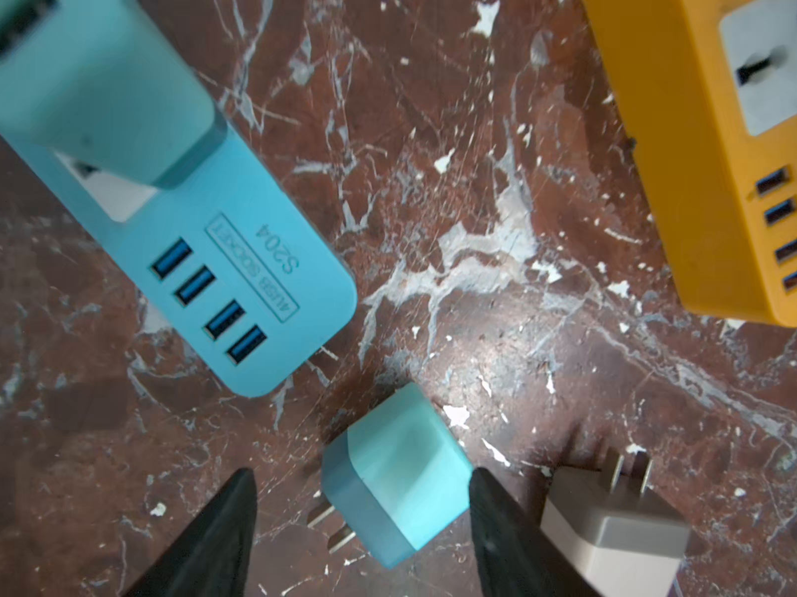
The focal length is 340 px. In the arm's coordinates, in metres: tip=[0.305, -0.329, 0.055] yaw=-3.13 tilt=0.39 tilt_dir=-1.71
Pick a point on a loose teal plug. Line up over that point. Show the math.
Loose teal plug: at (397, 475)
Where the gripper would land: (359, 443)
Gap right in the image ≈ 0.013 m
Gap up in the image ≈ -0.010 m
Image right, in the arm's axes = (cos(yaw), sin(yaw)) = (cos(-3.13), sin(-3.13)) = (-1.000, -0.012)
Image up, in the arm's axes = (-sin(yaw), cos(yaw)) = (0.012, -1.000)
Move = gap right × image right + gap up × image up = 0.013 × (-1.000, -0.012) + (-0.010) × (0.012, -1.000) = (-0.013, 0.010) m
Target = tip + move = (0.305, -0.329) + (-0.013, 0.010) = (0.292, -0.319) m
Distance to move = √((-0.013)² + 0.010²) = 0.016 m
Lined up before the move (within 0.02 m)? 0.016 < 0.02, so yes
